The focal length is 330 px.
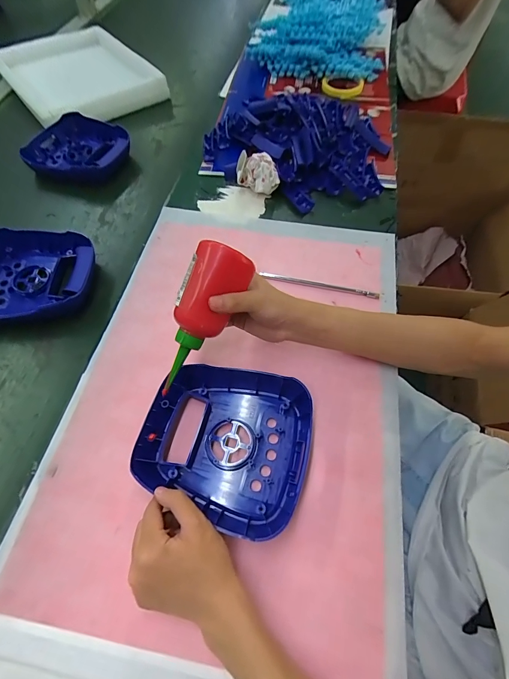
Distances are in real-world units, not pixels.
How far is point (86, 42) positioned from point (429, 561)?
4.230 feet

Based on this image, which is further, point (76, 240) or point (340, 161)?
point (340, 161)

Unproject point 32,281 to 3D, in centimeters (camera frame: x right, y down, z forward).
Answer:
(-34.1, -8.9, 51.1)

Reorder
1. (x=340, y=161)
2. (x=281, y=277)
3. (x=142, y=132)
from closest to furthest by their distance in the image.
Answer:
(x=281, y=277) → (x=340, y=161) → (x=142, y=132)

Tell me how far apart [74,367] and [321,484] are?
35.2 cm

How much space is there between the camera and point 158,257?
0.542 metres

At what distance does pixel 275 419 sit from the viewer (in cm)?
39.9

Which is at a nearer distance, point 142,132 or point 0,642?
point 0,642

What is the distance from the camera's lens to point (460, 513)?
1.377 feet

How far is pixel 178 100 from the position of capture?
771 mm

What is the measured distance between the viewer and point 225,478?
365mm

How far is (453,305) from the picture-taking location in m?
1.040

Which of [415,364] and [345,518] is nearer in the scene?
[345,518]

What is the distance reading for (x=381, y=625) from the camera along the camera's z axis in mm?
308

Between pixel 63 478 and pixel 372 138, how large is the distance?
0.771 m

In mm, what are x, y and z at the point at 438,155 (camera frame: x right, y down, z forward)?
(574, -576, 1042)

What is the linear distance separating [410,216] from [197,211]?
0.959 meters

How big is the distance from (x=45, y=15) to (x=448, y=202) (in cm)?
154.2

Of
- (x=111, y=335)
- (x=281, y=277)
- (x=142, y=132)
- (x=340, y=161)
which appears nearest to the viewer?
(x=111, y=335)

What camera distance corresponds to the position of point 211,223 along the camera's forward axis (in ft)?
1.852

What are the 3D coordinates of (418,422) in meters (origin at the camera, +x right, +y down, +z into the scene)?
(0.260, 0.132, 0.529)

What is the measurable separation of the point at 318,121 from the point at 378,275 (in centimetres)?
34.6

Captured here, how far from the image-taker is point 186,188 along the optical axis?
0.617 m
